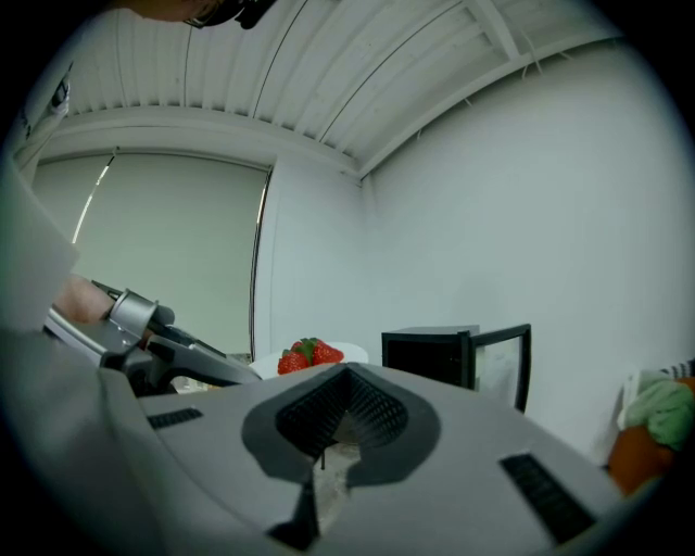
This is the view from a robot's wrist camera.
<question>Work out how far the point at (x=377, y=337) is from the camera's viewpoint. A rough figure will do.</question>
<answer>143 cm.</answer>
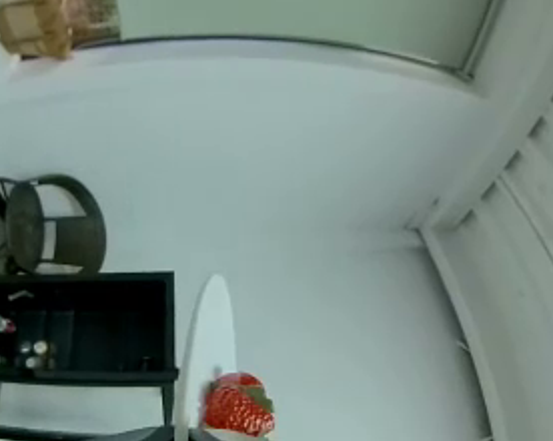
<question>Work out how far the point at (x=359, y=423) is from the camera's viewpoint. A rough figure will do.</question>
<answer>137 cm.</answer>
